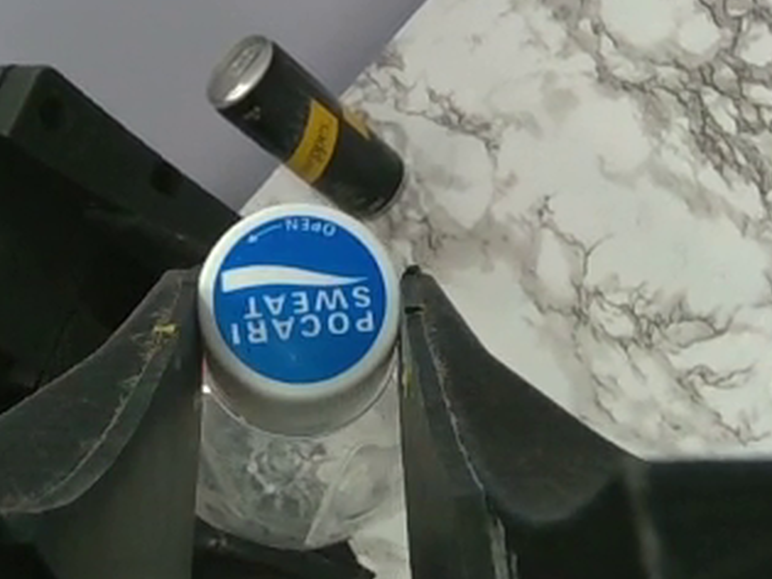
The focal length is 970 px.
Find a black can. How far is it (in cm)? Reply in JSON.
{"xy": [307, 126], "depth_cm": 60.5}
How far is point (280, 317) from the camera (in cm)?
13.3
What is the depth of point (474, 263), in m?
0.59
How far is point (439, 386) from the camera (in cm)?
9.9
